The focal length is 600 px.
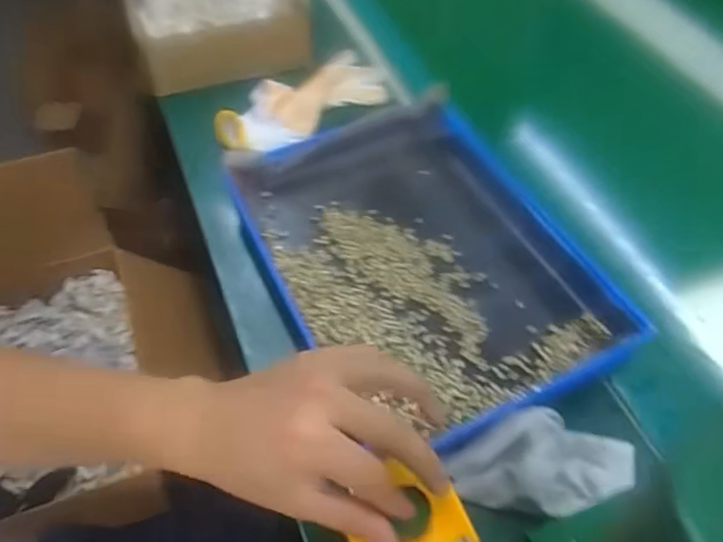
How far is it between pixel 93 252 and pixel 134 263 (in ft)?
0.254

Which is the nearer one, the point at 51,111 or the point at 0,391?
the point at 0,391

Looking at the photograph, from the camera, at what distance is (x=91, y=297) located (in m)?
1.063

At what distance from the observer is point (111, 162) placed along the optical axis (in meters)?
2.059

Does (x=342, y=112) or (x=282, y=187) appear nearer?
(x=282, y=187)

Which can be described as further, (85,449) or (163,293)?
(163,293)

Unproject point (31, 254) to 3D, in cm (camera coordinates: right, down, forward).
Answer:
(-61.8, -3.1, 112.6)

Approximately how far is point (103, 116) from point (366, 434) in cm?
200.2

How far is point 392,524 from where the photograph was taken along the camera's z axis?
1.088 ft

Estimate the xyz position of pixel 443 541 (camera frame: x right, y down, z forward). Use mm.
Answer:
(46, 151, 337)

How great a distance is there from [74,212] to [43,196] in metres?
0.058

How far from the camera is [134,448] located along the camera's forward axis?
1.192 feet

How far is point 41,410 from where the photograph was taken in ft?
1.234

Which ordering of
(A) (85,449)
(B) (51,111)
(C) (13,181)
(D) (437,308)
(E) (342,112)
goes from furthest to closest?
1. (B) (51,111)
2. (C) (13,181)
3. (E) (342,112)
4. (D) (437,308)
5. (A) (85,449)

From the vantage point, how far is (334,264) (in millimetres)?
534

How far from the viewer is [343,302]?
0.504 meters

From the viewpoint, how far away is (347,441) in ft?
1.043

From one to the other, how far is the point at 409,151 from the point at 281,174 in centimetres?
13.2

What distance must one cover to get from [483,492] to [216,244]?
317 mm

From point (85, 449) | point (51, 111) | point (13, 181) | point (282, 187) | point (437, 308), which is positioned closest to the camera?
point (85, 449)

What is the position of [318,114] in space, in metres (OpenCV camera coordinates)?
(-0.050, -0.179, 0.689)

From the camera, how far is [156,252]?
1.330 meters

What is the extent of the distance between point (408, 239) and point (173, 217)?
918mm
